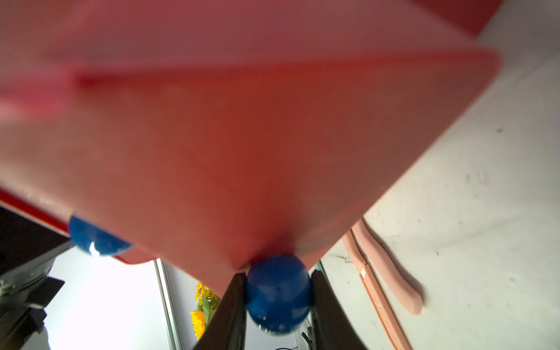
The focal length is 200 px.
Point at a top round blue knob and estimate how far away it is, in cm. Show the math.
Location: (278, 281)
Opposite edges: (247, 294), (311, 294)
Apparent size = 311 - 247 = 64 px
Physical size ≈ 2.6 cm
Distance = focal length × physical size / apparent size = 200 × 2.6 / 64 = 8.1 cm
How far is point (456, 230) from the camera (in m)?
0.12
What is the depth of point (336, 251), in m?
0.28
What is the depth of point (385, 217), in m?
0.17
